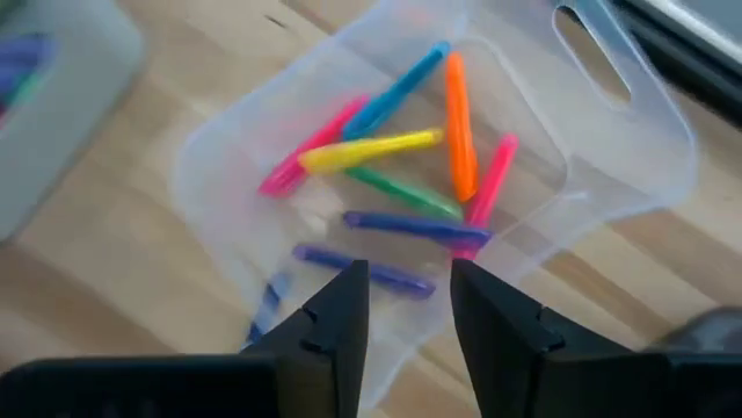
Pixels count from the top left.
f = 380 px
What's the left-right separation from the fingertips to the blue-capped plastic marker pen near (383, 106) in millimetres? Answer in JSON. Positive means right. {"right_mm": -7}
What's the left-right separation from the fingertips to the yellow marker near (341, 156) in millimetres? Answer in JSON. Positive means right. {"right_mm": -30}
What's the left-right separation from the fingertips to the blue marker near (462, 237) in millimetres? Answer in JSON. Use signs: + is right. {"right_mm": 39}
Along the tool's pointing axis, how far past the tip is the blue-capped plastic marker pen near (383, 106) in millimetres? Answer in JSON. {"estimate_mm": 130}
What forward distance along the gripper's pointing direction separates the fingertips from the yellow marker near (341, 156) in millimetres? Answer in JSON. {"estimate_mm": 111}
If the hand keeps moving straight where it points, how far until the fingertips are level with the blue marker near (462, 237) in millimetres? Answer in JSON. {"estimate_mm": 103}
